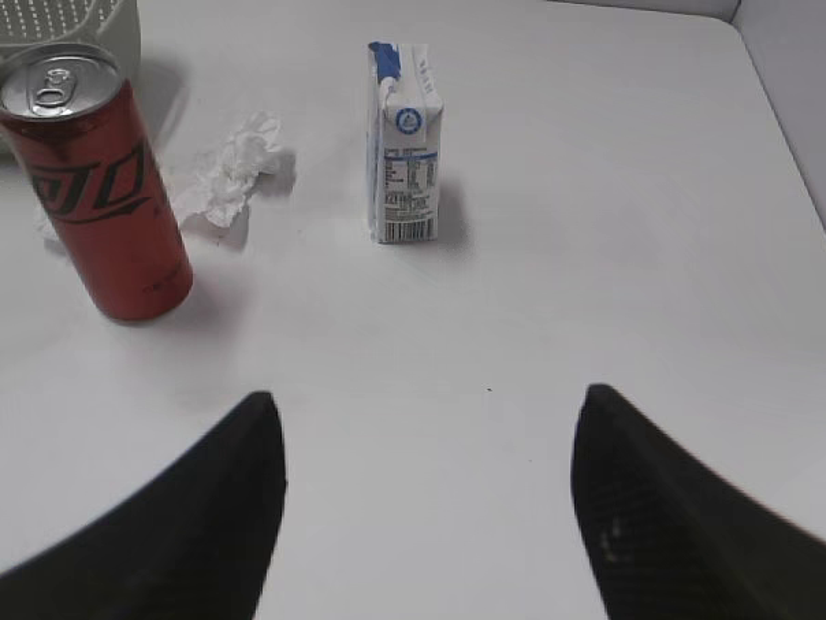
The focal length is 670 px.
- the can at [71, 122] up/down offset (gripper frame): up: 0.03 metres
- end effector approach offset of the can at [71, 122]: 0.18 metres
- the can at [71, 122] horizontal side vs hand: left
